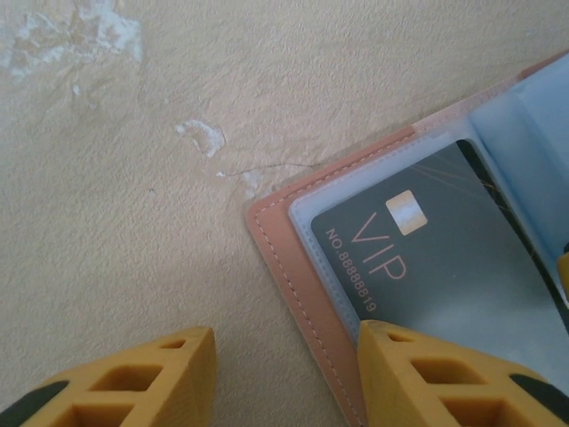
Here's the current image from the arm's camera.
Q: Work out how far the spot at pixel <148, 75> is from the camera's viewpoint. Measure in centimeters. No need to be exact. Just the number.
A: 11
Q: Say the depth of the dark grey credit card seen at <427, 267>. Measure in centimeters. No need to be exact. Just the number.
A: 10
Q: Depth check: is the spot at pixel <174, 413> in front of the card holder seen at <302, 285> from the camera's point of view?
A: yes
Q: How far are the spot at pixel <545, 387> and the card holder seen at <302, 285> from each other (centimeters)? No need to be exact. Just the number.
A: 6
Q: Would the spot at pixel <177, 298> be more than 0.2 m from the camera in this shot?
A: no
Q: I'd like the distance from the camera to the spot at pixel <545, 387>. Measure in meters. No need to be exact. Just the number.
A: 0.06
